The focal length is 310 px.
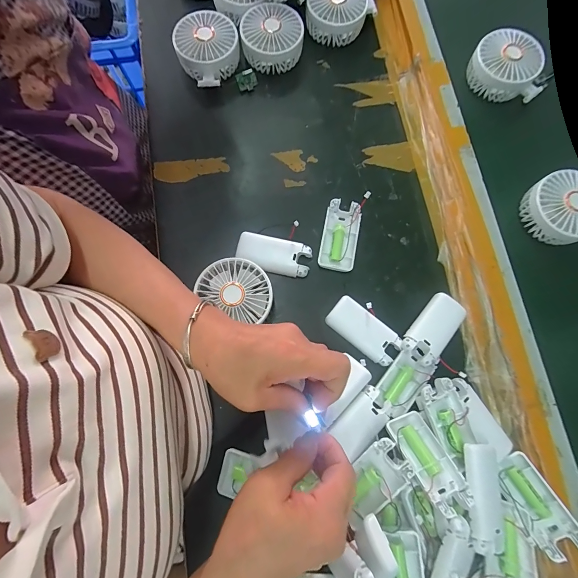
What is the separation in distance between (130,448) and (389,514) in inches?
10.61

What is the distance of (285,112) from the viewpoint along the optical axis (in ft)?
1.47

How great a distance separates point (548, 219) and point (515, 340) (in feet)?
0.49

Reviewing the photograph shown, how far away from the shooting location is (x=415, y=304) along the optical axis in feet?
1.27

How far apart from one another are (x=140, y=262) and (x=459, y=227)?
1.250 feet

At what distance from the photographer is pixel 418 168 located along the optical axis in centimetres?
43.4

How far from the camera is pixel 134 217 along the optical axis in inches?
17.23

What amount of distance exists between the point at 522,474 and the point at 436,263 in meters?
0.26

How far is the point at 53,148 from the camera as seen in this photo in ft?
1.03

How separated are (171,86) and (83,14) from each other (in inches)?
25.67

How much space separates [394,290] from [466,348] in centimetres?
11.5

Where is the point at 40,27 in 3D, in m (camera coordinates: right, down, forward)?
(-0.254, -0.268, 0.314)

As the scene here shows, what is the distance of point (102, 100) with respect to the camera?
1.463 feet

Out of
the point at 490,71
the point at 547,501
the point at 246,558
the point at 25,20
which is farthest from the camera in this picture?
the point at 490,71

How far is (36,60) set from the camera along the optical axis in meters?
0.30

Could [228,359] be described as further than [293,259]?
No

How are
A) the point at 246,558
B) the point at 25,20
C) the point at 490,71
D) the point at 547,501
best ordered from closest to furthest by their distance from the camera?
the point at 246,558
the point at 25,20
the point at 547,501
the point at 490,71

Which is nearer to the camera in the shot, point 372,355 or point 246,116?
point 372,355

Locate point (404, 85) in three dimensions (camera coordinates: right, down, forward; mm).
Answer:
(175, -307, 462)

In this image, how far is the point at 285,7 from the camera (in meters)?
0.43

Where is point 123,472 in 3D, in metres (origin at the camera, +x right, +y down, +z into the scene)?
(-0.103, 0.114, 0.190)

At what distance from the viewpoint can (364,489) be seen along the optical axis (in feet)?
1.02

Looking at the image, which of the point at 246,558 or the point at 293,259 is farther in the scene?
the point at 293,259
